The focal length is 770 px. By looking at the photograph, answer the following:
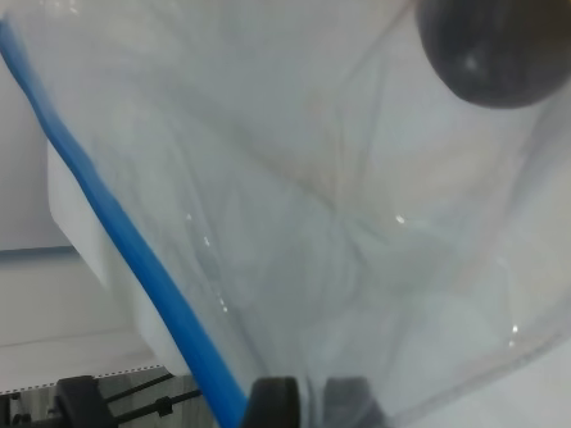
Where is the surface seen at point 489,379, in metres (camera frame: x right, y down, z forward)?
(0.075, 0.061, 0.286)

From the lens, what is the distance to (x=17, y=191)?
3.081 ft

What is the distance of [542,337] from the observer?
27.1 centimetres

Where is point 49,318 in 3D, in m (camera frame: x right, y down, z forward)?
(-0.442, 0.196, 1.447)

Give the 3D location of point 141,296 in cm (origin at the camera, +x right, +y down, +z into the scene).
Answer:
(-12.0, 6.9, 64.6)

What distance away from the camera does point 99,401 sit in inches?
24.82

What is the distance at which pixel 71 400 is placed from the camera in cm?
62.8

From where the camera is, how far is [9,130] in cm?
90.6

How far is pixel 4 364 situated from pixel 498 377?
1334 millimetres

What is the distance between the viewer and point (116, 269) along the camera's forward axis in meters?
0.705

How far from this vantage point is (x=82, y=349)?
151.3 centimetres

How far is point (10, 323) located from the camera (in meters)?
1.418

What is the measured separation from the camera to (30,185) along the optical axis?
943 millimetres
